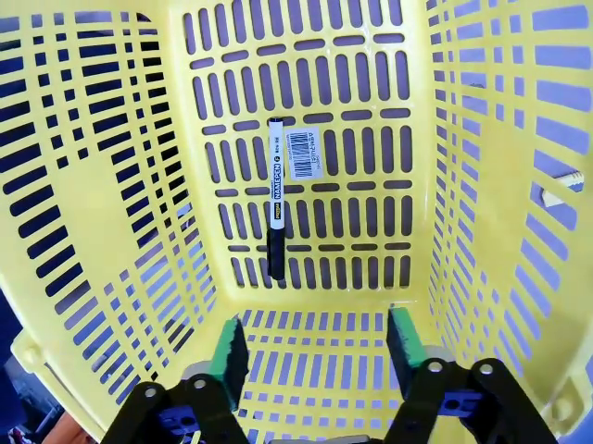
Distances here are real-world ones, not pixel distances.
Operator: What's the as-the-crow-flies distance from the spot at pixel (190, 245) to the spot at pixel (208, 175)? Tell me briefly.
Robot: 6.3 cm
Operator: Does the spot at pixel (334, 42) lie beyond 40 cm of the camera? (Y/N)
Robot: N
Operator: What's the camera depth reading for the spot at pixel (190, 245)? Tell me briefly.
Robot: Around 27.9 cm.
